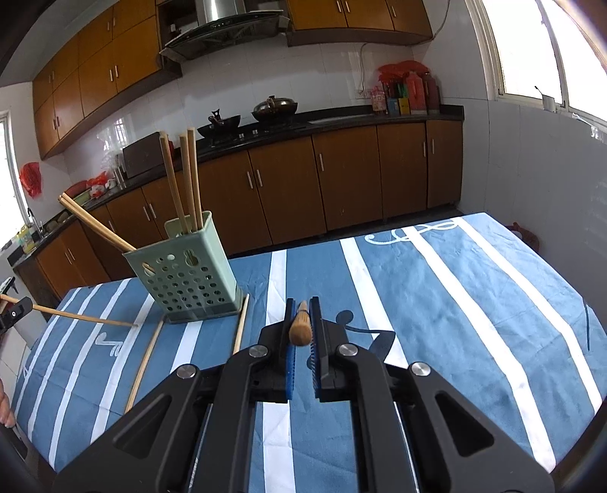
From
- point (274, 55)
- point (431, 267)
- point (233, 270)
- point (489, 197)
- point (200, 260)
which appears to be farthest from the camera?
point (274, 55)

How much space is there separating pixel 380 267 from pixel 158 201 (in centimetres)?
142.4

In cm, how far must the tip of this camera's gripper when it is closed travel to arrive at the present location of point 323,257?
27.5

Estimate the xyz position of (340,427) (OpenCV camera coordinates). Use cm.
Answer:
(3.4, 16.6, 16.5)

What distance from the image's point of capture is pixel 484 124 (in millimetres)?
1029

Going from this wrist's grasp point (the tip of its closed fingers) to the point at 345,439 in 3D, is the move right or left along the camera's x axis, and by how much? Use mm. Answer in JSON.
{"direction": "right", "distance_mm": 37}

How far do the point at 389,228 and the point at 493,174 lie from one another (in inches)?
33.98

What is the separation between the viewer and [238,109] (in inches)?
60.46

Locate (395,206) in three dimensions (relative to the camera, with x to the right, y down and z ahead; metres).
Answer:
(0.634, -0.279, 1.522)

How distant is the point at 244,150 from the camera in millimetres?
1215

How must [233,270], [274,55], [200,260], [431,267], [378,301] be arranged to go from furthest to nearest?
[274,55] → [233,270] → [431,267] → [378,301] → [200,260]

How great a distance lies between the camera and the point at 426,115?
4.262 ft

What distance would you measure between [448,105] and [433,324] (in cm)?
181.6

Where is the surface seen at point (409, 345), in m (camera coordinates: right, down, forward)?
(0.118, 0.110, 0.225)

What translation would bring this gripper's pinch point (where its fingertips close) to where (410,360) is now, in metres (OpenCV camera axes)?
(0.113, 0.085, 0.081)

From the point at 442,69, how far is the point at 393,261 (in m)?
1.824

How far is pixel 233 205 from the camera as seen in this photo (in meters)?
1.375

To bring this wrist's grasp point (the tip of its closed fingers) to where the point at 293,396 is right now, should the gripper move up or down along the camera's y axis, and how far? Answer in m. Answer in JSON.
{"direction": "down", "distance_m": 0.116}

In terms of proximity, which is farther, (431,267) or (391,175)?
(391,175)

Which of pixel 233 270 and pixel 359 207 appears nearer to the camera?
pixel 233 270

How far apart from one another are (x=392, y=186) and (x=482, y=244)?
3.934 ft

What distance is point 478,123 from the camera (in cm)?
108.1

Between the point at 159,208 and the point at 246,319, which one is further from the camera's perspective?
the point at 159,208

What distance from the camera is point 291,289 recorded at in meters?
0.345

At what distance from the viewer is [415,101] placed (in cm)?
131.3

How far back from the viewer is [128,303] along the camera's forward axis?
37.0cm

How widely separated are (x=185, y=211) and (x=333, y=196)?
3.077 feet
